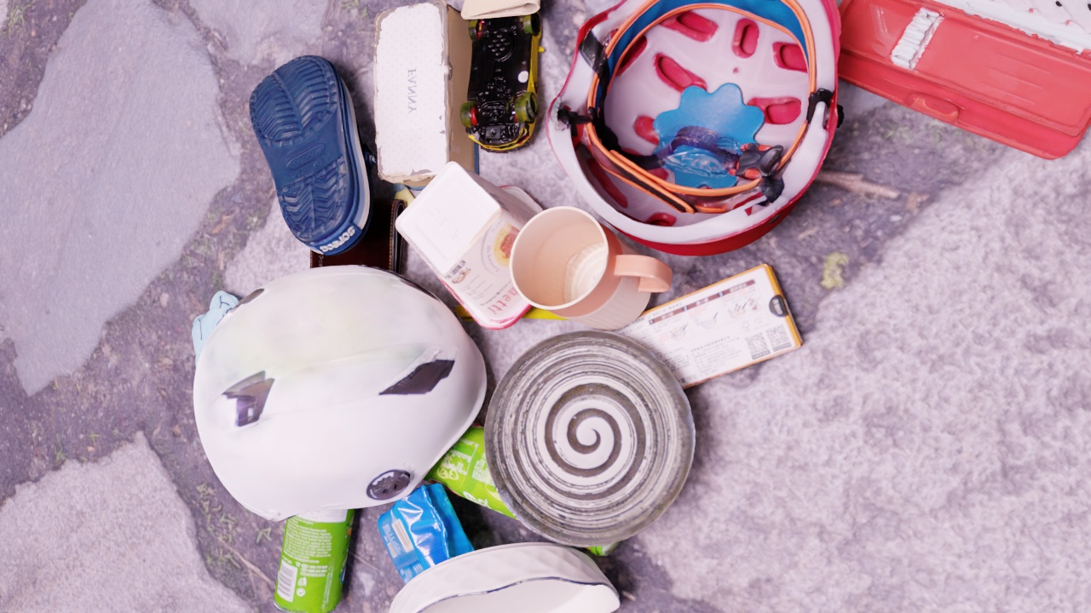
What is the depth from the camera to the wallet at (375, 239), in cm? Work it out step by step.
Opposite edges: (311, 251), (407, 250)
True size across the view ≈ 10.0 cm
Apparent size = √((407 − 311)² + (251 − 250)²) = 96 px
Focal length ≈ 780 px
Depth = focal length × true size / apparent size = 780 × 10.0 / 96 = 81.2 cm
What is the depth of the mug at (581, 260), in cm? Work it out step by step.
Opposite edges: (518, 232), (641, 313)
True size across the view ≈ 11.9 cm
Apparent size = √((641 − 518)² + (313 − 232)²) = 147 px
Depth = focal length × true size / apparent size = 780 × 11.9 / 147 = 63.1 cm
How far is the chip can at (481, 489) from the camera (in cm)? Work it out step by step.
Opposite edges: (466, 432), (607, 555)
True size across the view ≈ 17.3 cm
Apparent size = √((607 − 466)² + (555 − 432)²) = 187 px
Depth = focal length × true size / apparent size = 780 × 17.3 / 187 = 72.2 cm
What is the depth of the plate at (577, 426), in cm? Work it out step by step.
Opposite edges: (585, 330), (585, 547)
True size across the view ≈ 18.3 cm
Apparent size = 547 − 330 = 217 px
Depth = focal length × true size / apparent size = 780 × 18.3 / 217 = 65.8 cm
